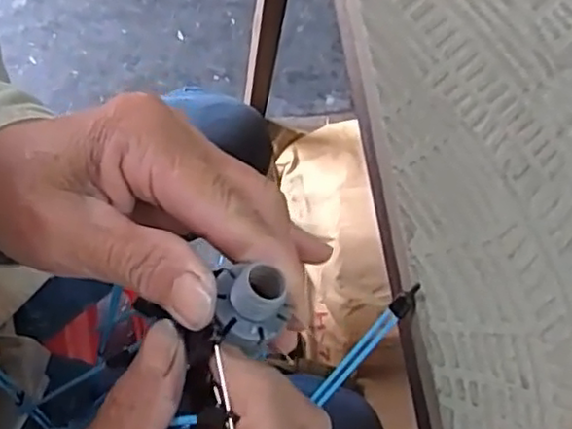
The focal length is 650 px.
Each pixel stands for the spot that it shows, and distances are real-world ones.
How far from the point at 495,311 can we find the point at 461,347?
23 millimetres

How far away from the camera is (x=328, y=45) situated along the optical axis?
117.0 cm

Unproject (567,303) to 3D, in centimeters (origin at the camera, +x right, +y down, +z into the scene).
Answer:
(12.2, 4.0, 29.7)

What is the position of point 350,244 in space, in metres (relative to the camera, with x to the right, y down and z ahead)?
(0.083, 0.043, 0.883)

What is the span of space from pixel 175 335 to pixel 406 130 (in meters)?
0.166

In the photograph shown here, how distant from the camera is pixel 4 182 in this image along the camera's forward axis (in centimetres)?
20.0

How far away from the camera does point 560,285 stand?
0.299 metres

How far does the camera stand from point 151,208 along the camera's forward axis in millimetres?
205

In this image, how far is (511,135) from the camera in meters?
0.318

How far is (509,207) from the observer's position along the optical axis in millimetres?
307

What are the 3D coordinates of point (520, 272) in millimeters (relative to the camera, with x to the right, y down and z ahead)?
(103, 27, 299)

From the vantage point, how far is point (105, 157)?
196mm

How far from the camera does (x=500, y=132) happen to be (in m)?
0.317

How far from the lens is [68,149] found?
19.6 centimetres
